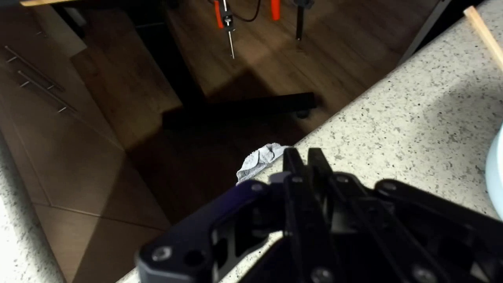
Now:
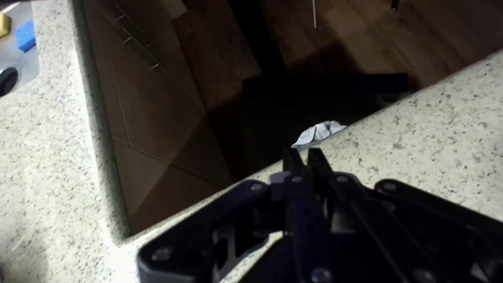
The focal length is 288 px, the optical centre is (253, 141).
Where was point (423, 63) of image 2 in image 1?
[324, 82]
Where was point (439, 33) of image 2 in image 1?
[330, 56]
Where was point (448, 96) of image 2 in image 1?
[367, 109]
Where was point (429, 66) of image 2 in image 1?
[328, 84]
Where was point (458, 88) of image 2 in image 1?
[372, 102]
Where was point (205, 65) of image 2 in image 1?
[116, 102]
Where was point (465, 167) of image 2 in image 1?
[393, 166]
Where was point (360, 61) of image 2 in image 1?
[272, 85]
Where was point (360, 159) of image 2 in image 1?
hidden
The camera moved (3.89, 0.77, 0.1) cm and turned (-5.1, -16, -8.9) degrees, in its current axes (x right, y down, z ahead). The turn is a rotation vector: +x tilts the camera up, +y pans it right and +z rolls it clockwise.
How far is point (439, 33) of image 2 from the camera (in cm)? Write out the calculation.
Same point in image 1: (330, 56)
Lens distortion: small
Corrected for the turn = (330, 56) rotated by (5.1, 16, 8.9) degrees = (447, 36)
Parallax in x = 447 - 439 = 8 px, too small to triangulate
Depth by eye ≈ 115.6 cm
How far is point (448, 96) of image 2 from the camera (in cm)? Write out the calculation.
Same point in image 1: (367, 109)
Lens distortion: small
Corrected for the turn = (367, 109) rotated by (5.1, 16, 8.9) degrees = (484, 103)
Parallax in x = 484 - 448 = 36 px
Pixels from centre = 484 - 253 = 231 px
Depth = (focal length * move right - pixels from centre * move ahead) / parallax = (288 * 3.89 - 231 * 0.1) / 36 = (1120.32 - 23.1) / 36 = 1097.22 / 36 = 30.5 cm
